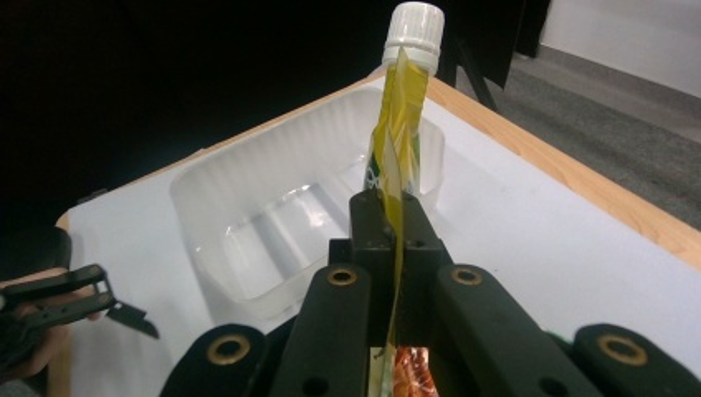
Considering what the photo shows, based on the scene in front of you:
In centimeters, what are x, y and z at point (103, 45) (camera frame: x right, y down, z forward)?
(-68.2, -42.8, 98.9)

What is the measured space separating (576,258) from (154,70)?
120.0 centimetres

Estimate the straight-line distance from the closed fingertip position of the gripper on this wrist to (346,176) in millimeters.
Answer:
322

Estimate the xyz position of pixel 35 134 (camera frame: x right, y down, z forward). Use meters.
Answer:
(-0.894, -0.184, 1.016)

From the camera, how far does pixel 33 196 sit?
3.676 feet

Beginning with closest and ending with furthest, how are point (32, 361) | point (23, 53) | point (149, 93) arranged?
point (32, 361) < point (23, 53) < point (149, 93)

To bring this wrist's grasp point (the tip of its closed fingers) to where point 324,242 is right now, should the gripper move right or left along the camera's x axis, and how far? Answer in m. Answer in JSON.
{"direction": "left", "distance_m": 0.034}

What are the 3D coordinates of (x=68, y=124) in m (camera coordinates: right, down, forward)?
(-0.826, -0.220, 1.049)

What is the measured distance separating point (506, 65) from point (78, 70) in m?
1.349

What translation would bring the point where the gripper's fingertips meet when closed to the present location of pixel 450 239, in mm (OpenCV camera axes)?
(91, 31, 240)

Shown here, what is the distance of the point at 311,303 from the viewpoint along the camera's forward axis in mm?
64

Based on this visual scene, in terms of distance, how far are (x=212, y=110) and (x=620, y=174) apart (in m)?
1.405

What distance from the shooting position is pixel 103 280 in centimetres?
25.7

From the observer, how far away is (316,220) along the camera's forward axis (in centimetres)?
39.4

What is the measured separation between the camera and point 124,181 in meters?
1.261

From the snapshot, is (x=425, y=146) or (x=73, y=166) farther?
(x=73, y=166)

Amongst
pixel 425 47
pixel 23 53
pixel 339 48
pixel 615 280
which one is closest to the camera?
pixel 425 47

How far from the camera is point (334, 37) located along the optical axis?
135.0 centimetres

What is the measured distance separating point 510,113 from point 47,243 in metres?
1.518

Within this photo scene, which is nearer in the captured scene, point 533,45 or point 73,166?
point 73,166

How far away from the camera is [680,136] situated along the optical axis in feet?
4.107

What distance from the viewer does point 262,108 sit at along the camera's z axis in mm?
1378

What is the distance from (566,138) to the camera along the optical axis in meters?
1.323

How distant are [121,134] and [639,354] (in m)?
1.368

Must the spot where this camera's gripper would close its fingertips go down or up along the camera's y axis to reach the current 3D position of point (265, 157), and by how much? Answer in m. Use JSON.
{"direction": "up", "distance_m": 0.052}

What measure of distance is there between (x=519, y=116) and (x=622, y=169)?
1.351 feet

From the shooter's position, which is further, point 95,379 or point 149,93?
point 149,93
